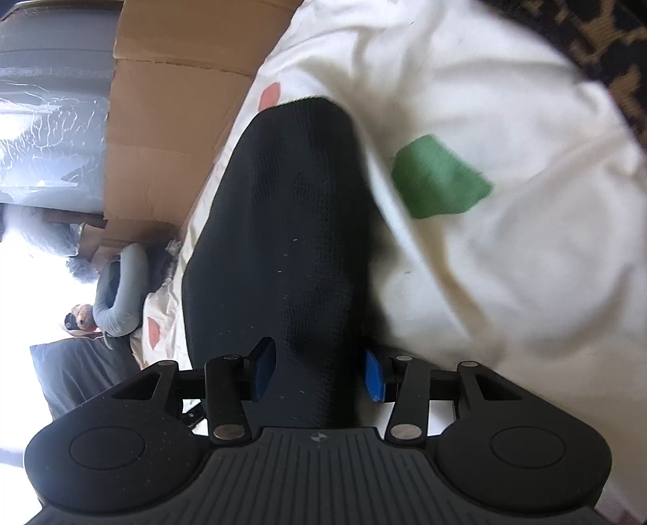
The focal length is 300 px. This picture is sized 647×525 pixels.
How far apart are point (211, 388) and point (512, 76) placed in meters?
0.151

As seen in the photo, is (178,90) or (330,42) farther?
(178,90)

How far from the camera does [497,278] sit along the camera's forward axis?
8.8 cm

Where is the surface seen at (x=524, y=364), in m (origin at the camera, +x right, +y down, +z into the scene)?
(0.066, 0.030, 0.076)

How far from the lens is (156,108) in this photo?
1.139ft

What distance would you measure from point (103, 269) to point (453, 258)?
38.33 inches

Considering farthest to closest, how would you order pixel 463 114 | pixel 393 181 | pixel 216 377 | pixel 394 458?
pixel 393 181 > pixel 463 114 > pixel 216 377 > pixel 394 458

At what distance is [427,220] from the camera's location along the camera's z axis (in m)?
0.114

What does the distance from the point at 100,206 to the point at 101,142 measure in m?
0.245

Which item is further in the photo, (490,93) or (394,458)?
(490,93)

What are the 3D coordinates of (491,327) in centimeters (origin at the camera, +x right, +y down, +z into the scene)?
(5.9, 1.9, 8.8)

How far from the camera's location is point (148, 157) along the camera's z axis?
1.502 ft

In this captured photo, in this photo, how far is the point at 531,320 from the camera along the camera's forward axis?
0.076 metres

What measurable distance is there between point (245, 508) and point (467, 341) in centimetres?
9.0

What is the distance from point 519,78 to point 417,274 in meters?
0.092

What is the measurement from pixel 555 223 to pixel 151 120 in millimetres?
499

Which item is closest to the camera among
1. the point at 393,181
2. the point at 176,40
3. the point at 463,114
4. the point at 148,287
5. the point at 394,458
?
the point at 394,458

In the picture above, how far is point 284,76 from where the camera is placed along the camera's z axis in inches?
9.52

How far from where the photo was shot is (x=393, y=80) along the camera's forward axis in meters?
0.132

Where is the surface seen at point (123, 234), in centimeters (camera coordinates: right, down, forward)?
(-53.6, -9.8, 69.9)

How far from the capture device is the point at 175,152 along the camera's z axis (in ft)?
1.510

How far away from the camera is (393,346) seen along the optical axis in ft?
0.393

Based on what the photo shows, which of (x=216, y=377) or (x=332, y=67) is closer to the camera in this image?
(x=216, y=377)
